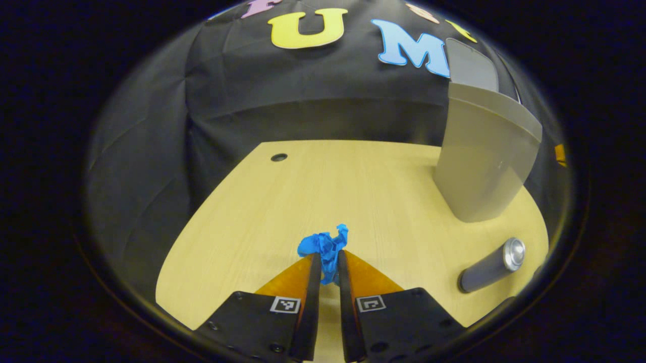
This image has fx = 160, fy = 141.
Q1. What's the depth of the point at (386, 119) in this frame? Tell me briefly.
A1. The depth of the point at (386, 119) is 0.584m.

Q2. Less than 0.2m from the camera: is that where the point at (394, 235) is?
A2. No

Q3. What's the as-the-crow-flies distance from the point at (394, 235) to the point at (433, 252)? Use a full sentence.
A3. The distance separating the point at (394, 235) and the point at (433, 252) is roughly 0.089m.

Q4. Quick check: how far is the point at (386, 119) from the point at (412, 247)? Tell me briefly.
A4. Straight-line distance, the point at (386, 119) to the point at (412, 247): 0.557m.

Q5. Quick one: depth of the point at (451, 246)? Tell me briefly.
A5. From the lens, the point at (451, 246) is about 0.219m away.

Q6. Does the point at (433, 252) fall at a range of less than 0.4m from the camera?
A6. Yes

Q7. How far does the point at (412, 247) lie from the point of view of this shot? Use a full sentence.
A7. The distance from the camera to the point at (412, 247) is 0.240m.

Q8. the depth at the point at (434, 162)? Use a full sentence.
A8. The z-distance from the camera to the point at (434, 162) is 0.459m.

